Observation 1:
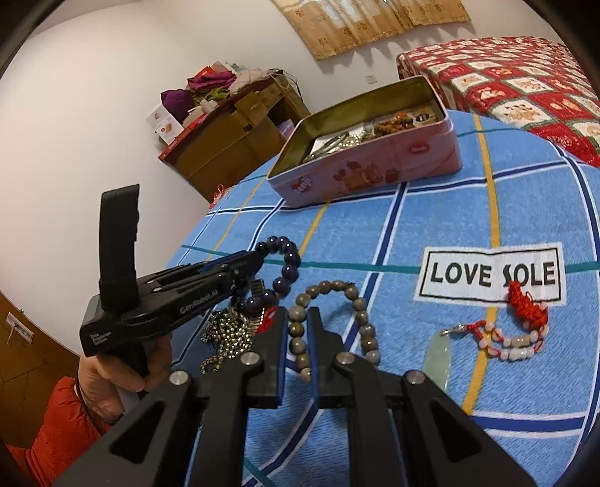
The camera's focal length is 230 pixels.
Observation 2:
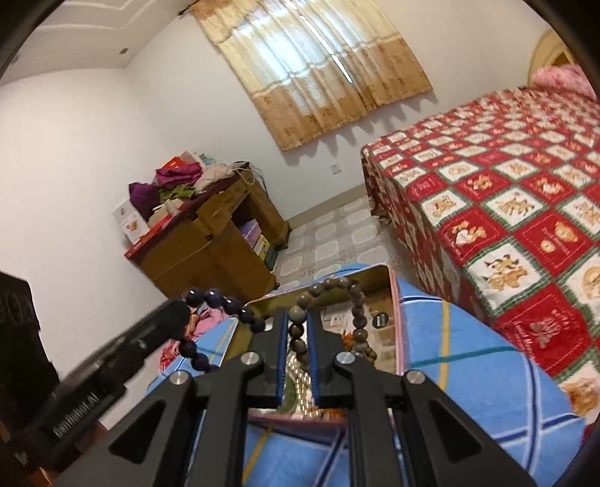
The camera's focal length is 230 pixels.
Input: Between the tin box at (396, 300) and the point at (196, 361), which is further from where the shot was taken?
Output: tin box at (396, 300)
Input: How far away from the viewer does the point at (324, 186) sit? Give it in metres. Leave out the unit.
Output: 2.010
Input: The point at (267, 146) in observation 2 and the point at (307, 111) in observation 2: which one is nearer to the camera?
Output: point at (307, 111) in observation 2
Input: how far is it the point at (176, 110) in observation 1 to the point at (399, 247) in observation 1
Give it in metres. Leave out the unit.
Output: 1.466
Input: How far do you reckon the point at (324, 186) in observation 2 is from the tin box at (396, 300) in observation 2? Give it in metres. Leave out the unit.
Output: 1.965
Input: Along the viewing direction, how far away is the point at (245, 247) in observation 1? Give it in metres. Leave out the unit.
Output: 0.264
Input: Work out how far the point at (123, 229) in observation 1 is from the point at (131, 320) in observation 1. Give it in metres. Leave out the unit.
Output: 0.056
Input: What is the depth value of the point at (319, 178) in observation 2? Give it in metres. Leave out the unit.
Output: 1.973
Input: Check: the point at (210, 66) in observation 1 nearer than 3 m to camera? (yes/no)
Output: Yes
